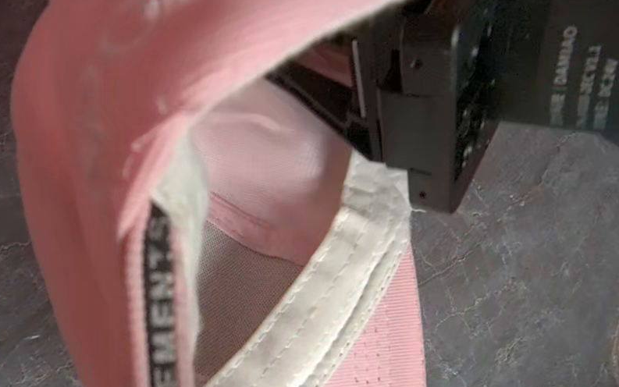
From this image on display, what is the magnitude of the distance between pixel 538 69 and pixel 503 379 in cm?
30.9

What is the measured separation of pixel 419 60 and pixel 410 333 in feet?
0.292

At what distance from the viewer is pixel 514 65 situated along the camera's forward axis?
6.70 inches

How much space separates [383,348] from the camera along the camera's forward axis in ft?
0.620

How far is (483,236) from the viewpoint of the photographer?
433mm

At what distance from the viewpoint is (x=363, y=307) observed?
180 mm

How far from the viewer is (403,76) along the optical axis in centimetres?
15.6

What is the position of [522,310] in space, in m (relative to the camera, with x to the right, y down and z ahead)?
(0.150, 0.084, 0.441)

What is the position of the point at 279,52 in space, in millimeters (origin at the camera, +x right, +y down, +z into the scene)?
(-4, -16, 69)

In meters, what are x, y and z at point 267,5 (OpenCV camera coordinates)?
(-0.006, -0.021, 0.069)

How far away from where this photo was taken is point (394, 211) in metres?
0.198

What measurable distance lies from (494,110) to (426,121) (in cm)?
2.6

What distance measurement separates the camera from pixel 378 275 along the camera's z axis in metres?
0.186

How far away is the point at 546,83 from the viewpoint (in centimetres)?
16.9

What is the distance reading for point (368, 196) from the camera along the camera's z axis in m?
0.197

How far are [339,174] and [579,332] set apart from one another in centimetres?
34.2

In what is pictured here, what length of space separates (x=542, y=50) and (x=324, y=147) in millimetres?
69

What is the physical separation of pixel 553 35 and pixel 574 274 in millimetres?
352
